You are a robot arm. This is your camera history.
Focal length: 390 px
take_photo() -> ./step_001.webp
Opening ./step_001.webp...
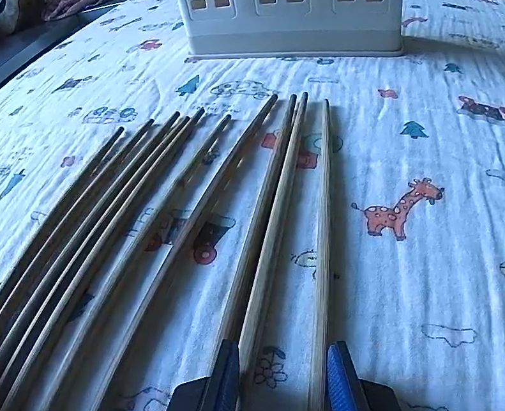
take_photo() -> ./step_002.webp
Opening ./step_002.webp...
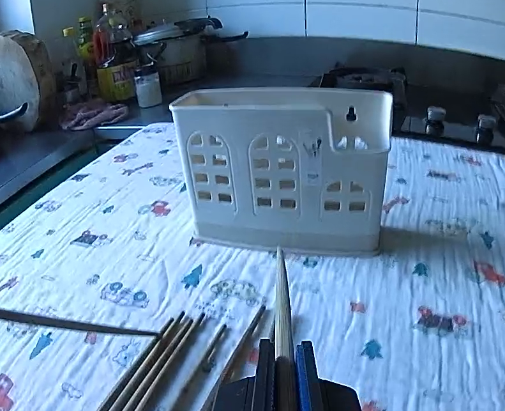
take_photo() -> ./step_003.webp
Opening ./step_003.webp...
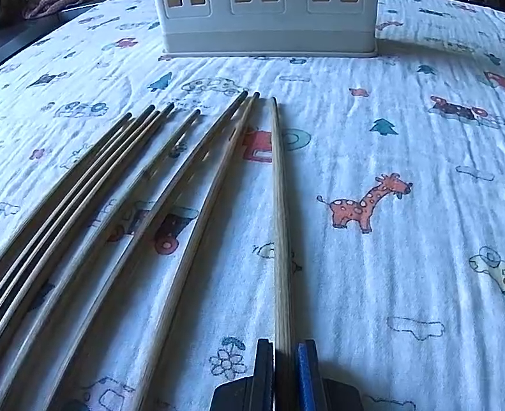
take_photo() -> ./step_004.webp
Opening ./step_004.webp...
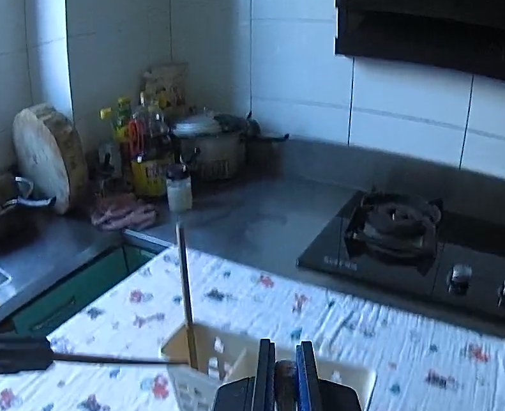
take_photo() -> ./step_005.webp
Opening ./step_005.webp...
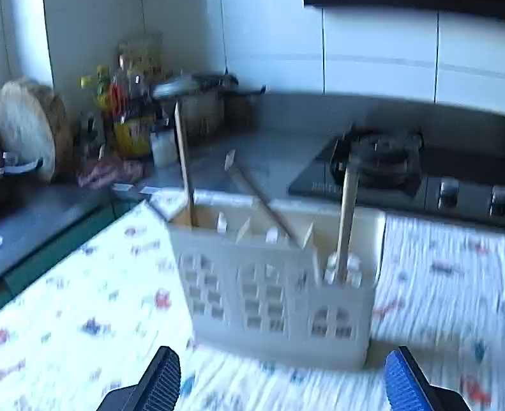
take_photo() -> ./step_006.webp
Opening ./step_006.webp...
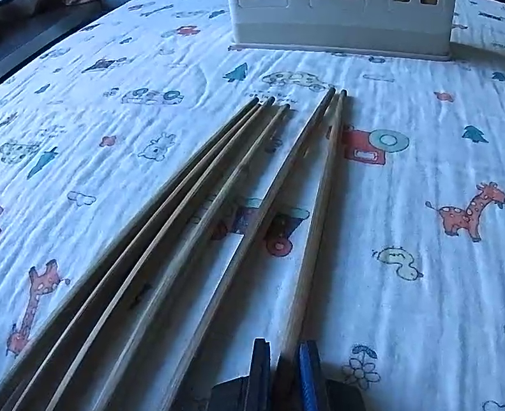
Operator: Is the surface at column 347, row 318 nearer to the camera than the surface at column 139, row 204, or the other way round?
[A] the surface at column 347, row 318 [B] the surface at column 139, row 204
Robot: [A]
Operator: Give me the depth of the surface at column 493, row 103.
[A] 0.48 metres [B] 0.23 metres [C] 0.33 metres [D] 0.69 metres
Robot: [B]
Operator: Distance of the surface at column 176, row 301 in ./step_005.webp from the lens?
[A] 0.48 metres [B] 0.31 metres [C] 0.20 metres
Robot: [A]
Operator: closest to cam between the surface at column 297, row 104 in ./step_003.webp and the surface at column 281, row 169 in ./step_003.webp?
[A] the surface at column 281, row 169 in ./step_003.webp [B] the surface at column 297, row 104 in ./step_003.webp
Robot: [A]
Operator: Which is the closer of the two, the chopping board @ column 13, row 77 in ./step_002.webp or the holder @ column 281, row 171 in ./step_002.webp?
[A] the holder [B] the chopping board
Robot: [A]
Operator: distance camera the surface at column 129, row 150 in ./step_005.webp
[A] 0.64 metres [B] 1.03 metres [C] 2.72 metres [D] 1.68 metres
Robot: [B]
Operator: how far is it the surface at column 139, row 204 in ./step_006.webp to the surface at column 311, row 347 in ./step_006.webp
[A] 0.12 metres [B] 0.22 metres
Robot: [A]
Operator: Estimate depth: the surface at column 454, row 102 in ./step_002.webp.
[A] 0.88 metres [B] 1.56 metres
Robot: [A]
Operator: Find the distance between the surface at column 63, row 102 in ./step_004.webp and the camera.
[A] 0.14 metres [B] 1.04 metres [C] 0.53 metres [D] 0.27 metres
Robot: [B]
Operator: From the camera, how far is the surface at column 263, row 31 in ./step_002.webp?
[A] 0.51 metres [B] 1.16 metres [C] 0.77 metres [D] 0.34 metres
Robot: [B]
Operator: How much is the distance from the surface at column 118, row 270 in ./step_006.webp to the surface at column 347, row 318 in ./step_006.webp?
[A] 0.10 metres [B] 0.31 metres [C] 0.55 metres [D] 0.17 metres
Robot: [A]
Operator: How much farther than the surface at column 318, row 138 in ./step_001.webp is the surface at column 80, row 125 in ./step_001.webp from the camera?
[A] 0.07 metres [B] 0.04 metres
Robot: [A]
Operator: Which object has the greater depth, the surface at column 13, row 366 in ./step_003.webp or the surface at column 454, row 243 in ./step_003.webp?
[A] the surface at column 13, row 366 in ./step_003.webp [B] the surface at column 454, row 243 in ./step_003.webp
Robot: [B]
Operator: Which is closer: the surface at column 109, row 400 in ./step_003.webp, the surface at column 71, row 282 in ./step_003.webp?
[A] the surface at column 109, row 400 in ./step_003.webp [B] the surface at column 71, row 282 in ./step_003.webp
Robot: [A]
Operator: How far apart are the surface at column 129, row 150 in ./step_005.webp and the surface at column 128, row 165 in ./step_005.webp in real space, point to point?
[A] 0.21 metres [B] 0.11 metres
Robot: [B]
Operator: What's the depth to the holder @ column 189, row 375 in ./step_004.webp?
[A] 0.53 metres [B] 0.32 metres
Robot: [B]
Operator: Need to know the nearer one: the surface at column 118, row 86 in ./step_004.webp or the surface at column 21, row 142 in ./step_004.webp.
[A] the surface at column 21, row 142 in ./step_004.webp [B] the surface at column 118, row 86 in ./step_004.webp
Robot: [A]
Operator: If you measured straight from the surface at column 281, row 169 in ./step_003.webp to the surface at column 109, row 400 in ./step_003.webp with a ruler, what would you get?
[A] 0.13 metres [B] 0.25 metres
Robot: [A]
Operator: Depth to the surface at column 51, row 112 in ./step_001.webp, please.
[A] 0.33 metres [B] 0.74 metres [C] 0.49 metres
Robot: [A]
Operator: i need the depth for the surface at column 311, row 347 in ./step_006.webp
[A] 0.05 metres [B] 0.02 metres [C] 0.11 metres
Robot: [C]
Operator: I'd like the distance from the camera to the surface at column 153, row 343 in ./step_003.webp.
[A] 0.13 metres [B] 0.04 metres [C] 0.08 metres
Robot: [A]
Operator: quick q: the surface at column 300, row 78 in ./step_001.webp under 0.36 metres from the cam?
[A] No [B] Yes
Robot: [B]
